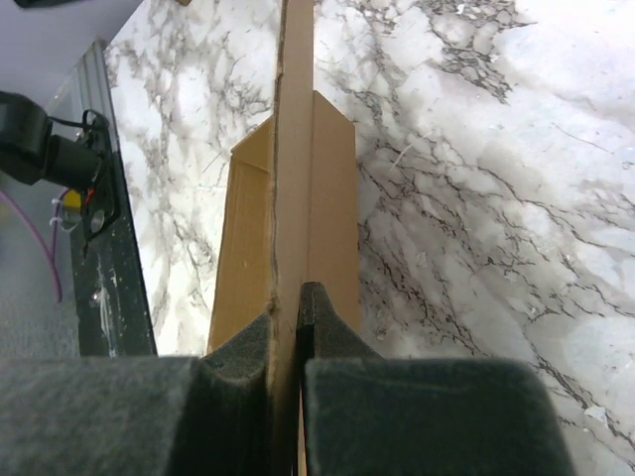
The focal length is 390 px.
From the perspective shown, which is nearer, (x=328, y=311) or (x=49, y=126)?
(x=328, y=311)

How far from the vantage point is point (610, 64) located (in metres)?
0.226

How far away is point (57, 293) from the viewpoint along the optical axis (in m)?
0.532

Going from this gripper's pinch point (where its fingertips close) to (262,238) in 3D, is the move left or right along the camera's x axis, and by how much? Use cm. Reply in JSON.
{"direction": "left", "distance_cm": 3.7}

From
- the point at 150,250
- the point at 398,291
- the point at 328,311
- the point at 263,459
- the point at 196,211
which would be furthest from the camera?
the point at 150,250

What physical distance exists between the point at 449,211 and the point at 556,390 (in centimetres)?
11.9

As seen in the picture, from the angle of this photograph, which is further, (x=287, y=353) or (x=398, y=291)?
(x=398, y=291)

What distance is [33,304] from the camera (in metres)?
0.568

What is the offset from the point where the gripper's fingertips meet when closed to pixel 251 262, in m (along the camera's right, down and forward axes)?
(-0.043, -0.002, 0.141)

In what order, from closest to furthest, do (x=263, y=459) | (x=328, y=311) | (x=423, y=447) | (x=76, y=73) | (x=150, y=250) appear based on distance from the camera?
(x=423, y=447) < (x=263, y=459) < (x=328, y=311) < (x=150, y=250) < (x=76, y=73)

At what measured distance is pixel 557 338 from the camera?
0.209 m

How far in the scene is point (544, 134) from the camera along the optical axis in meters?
0.238

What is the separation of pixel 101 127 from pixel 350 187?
1.550 ft

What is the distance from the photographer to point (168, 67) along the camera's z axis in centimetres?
51.6

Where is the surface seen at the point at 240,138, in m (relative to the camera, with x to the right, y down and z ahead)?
(-0.080, -0.103, 0.396)

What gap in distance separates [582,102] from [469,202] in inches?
3.38

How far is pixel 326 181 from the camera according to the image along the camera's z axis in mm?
231

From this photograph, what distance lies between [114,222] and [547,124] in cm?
48.1

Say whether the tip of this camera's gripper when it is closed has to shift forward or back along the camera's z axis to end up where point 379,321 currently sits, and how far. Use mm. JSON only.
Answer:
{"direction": "forward", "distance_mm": 119}

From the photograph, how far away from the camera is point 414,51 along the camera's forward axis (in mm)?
305

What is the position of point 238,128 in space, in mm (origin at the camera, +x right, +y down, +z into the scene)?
(-83, -115, 402)

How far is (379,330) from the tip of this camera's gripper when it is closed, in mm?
134

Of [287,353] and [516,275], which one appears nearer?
[287,353]

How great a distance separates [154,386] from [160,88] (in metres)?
0.563

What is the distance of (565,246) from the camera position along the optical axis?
0.217 m

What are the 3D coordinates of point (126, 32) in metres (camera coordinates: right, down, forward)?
(-0.310, -0.334, 0.620)
